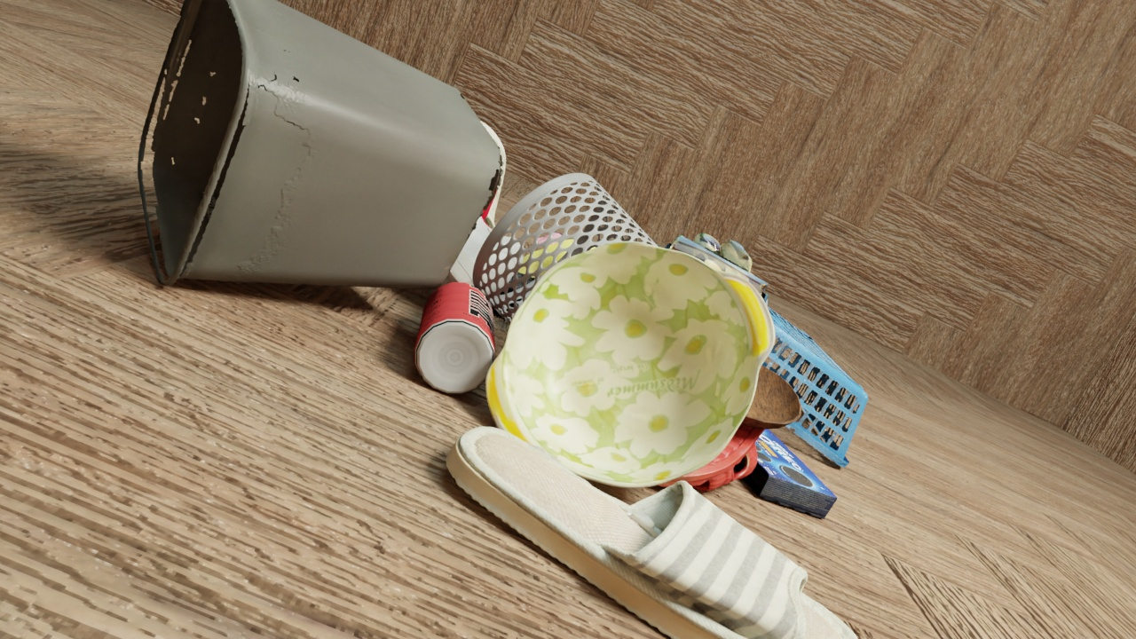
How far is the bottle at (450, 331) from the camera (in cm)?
70.0
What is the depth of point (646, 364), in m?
0.597
